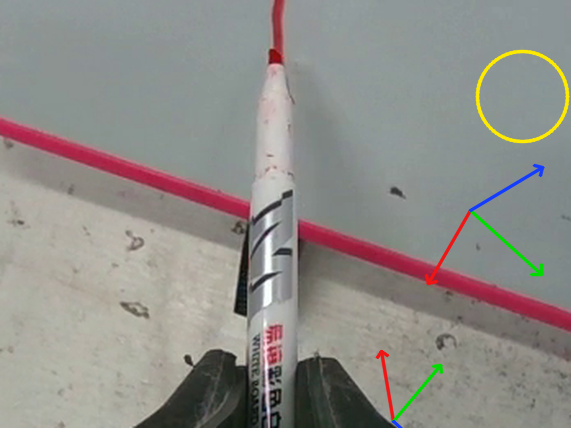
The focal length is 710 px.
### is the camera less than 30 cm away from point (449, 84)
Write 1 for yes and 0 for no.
1

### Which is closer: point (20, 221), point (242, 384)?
point (242, 384)

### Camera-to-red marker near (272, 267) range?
14.2 cm

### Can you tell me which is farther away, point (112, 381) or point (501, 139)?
point (112, 381)

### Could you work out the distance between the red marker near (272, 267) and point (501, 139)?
6.6 cm

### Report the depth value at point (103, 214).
24.9 cm

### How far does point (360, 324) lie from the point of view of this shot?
22.5 cm

